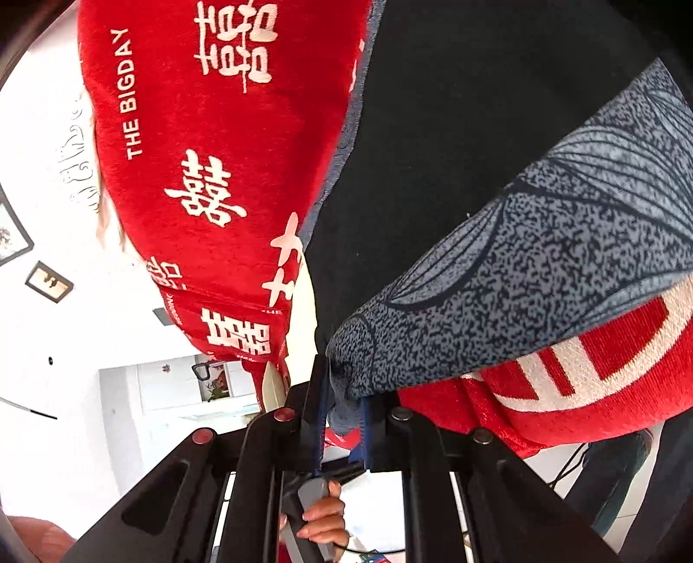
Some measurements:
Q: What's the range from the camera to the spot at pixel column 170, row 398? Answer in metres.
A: ~2.768m
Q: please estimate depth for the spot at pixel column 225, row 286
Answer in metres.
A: ~0.824m
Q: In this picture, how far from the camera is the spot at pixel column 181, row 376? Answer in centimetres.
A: ~292.9cm
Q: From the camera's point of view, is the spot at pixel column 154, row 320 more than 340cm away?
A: no
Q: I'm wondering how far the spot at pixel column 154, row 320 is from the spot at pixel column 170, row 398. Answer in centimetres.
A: ~199.8cm
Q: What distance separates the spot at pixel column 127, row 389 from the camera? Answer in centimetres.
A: ~260.0cm
